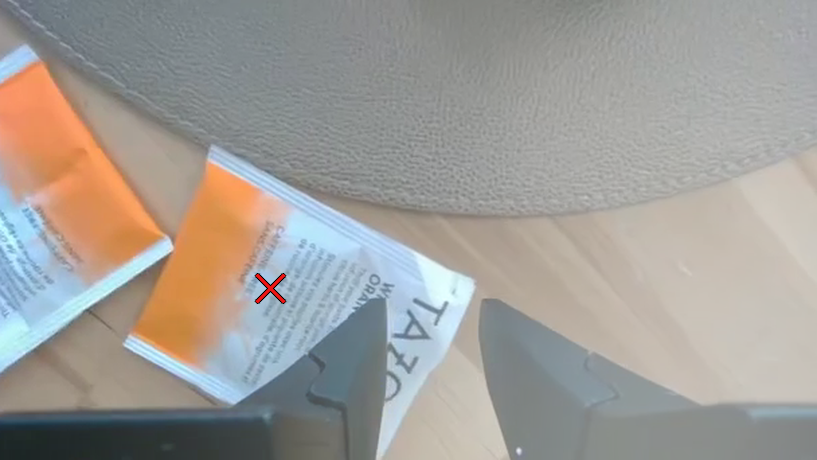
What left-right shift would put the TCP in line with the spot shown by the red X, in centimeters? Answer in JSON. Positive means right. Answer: {"right_cm": -4.8}
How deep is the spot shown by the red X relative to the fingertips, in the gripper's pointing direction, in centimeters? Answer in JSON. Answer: {"value_cm": 1.8}
